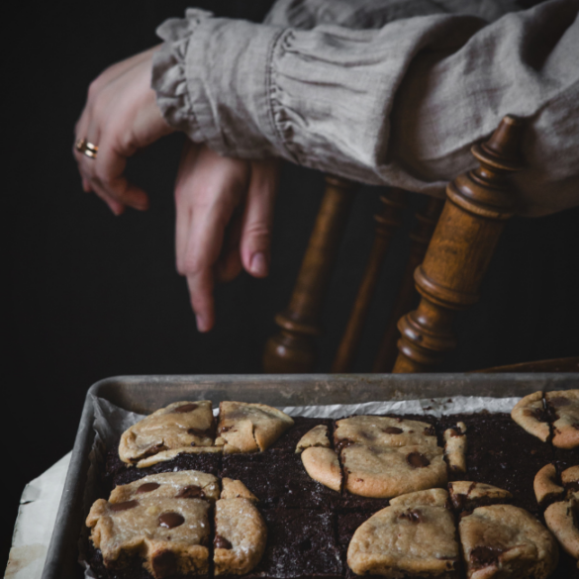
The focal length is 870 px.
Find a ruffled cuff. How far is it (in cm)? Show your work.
Location: (218, 82)
Edges: (186, 13), (251, 157)
Size in the image = sqrt((251 - 186)^2 + (157 - 13)^2) = 158 px
Actual size ≈ 10.8 cm
Distance from the camera = focal length * actual size / size in the image = 870 * 10.8 / 158 = 59.5 cm
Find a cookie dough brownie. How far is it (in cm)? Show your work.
Location: (156, 525)
Edges: (90, 539), (209, 512)
Size in the image = sqrt((209 - 90)^2 + (539 - 512)^2) = 122 px
Actual size ≈ 6.4 cm
Distance from the camera = focal length * actual size / size in the image = 870 * 6.4 / 122 = 45.6 cm
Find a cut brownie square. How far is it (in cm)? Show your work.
Location: (278, 480)
Edges: (223, 459), (336, 500)
Size in the image = sqrt((336 - 223)^2 + (500 - 459)^2) = 120 px
Actual size ≈ 6.7 cm
Distance from the camera = focal length * actual size / size in the image = 870 * 6.7 / 120 = 48.6 cm
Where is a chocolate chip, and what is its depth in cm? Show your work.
Location: (485, 556)
Edges: (470, 560), (504, 550)
Size in the image = sqrt((504 - 470)^2 + (560 - 550)^2) = 35 px
Actual size ≈ 1.8 cm
Distance from the camera = focal length * actual size / size in the image = 870 * 1.8 / 35 = 44.7 cm
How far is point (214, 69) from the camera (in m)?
0.583
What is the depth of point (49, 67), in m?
0.793
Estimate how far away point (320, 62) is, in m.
0.562
